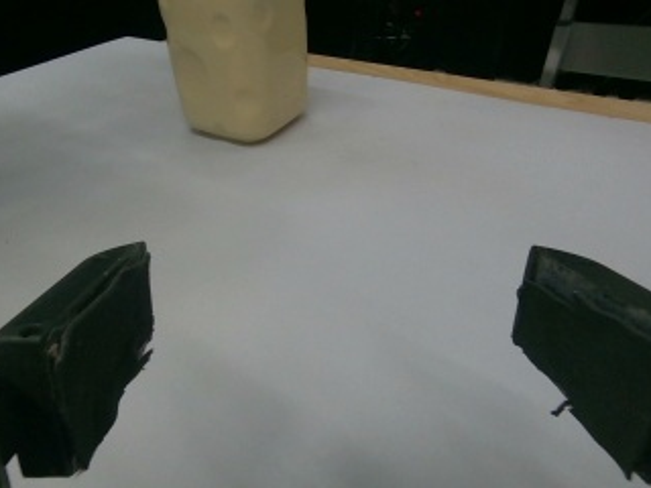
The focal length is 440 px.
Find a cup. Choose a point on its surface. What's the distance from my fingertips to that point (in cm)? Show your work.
Where the fingertips would meet: pixel (323, 269), depth: about 11.2 cm
Cup: pixel (239, 66), depth: about 29.1 cm
Forward = object depth - fingertip depth = 29.1 - 11.2 = 17.9 cm
Right of the fingertips: about -4.1 cm
Down from the fingertips: about -12.3 cm
Distance = sqrt(forward^2 + right^2 + down^2) = sqrt(17.9^2 + (-4.1)^2 + (-12.3)^2) = 22.1 cm
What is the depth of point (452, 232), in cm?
23.7
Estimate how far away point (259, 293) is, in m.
0.21
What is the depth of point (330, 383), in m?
0.17
